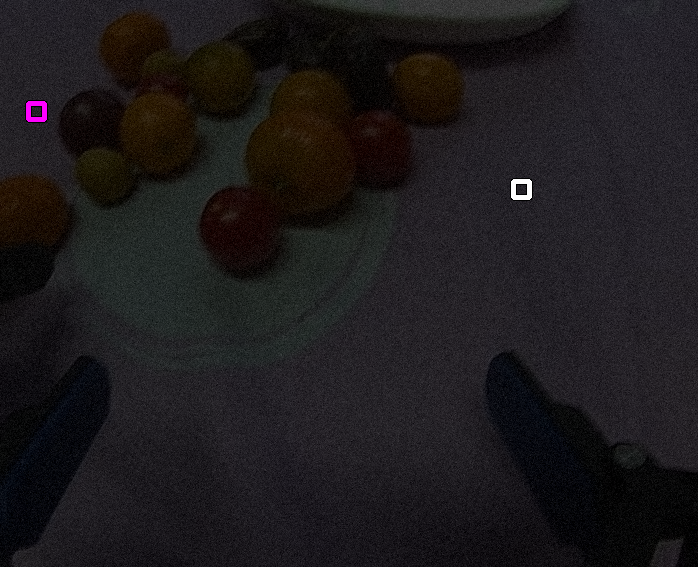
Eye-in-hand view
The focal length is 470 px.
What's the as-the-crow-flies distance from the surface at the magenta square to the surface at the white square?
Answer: 11.6in
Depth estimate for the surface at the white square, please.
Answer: 7.7in
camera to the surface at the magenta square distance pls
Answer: 9.5in
